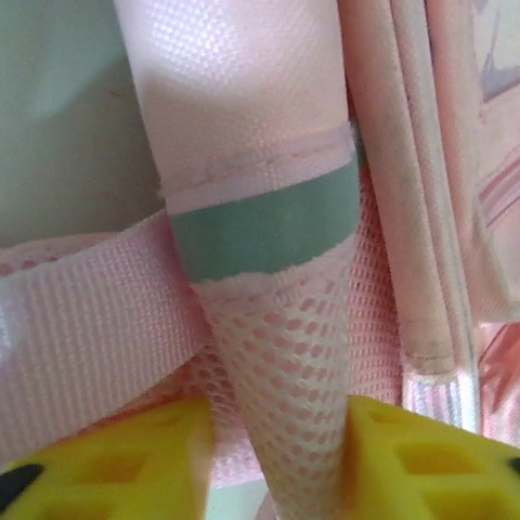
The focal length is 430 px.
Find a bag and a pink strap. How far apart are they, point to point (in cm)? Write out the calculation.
Bag: pixel (229, 298), depth ≈ 6.7 cm
Pink strap: pixel (14, 347), depth ≈ 6.2 cm
Difference across the image ≈ 3.2 cm
Depth difference = 6.7 - 6.2 = 0.5 cm
Total distance = sqrt(difference across the image^2 + depth difference^2) = sqrt(3.2^2 + 0.5^2) = 3.2 cm
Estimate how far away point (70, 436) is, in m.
0.074
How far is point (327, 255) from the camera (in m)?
0.066
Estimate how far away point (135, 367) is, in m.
0.072
